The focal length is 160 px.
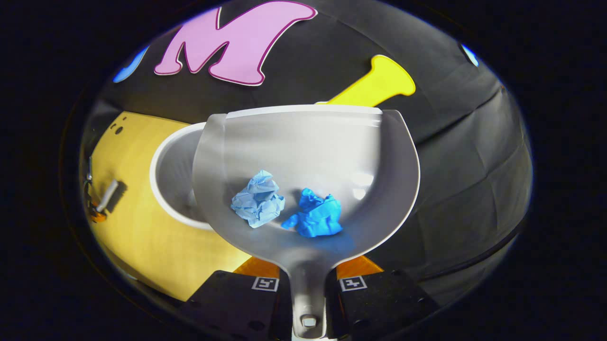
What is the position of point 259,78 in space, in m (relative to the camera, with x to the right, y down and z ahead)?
(-0.100, -0.238, 0.261)

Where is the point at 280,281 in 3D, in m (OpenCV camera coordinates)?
(-0.014, 0.071, 0.068)

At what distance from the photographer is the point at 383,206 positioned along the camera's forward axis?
122mm

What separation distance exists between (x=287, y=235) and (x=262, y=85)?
341mm

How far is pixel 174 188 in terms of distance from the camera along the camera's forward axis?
22.1cm

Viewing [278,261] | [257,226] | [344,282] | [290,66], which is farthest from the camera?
[290,66]

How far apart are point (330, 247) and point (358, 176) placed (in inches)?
3.24

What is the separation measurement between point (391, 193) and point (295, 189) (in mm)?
92

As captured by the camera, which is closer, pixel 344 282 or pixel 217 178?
pixel 344 282

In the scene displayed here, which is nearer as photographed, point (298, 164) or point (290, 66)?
point (298, 164)

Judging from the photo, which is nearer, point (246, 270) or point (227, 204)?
point (246, 270)

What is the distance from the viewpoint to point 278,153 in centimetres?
14.8

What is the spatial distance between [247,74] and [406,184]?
1.190 ft

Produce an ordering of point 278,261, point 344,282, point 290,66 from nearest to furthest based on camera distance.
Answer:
1. point 344,282
2. point 278,261
3. point 290,66

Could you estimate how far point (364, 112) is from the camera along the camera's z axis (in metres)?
0.14

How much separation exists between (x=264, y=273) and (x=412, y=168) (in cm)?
14.9

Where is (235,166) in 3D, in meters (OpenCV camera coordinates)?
(-0.073, -0.009, 0.148)

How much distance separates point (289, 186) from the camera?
14.7 cm

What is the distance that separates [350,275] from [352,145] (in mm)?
131

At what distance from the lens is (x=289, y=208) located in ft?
0.48

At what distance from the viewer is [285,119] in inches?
5.66

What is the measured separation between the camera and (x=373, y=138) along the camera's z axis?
5.76 inches

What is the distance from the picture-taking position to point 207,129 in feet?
0.42
